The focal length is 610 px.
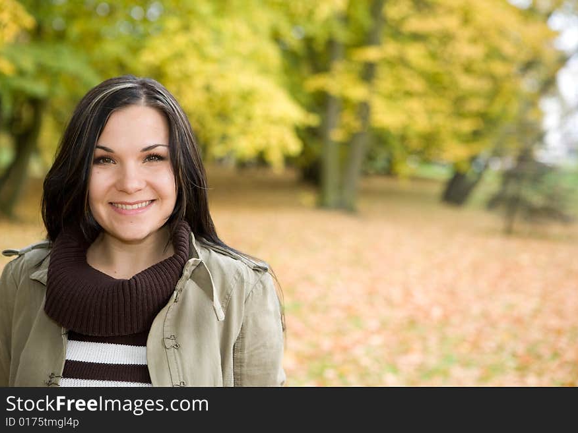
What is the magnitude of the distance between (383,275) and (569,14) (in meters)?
13.7

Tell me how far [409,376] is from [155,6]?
8.18 meters

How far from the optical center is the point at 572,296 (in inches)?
362

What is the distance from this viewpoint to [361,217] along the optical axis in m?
17.1

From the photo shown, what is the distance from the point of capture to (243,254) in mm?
1838

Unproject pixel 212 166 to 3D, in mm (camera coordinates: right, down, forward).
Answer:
(-4644, -3030, 36656)

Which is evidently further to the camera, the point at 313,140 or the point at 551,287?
the point at 313,140

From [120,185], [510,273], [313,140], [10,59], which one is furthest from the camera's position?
[313,140]

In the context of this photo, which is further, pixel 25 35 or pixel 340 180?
pixel 340 180

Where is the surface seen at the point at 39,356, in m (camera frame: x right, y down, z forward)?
(-0.66, 0.37, 1.60)

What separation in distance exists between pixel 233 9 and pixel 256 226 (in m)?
4.39

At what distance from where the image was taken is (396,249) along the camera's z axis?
12289mm

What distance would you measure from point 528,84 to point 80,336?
20.4 metres

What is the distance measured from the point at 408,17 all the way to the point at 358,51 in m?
1.93

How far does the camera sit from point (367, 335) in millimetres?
7031

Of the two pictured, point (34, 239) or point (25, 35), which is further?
point (25, 35)

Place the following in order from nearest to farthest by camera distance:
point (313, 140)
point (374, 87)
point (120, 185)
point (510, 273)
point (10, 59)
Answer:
point (120, 185) → point (10, 59) → point (510, 273) → point (374, 87) → point (313, 140)

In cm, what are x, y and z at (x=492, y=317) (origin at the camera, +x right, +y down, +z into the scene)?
(268, 133, 800)

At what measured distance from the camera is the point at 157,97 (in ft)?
5.28

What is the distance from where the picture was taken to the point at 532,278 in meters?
10.4

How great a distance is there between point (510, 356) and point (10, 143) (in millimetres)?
32453

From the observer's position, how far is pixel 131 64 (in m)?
11.3

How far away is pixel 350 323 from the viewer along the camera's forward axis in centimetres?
736
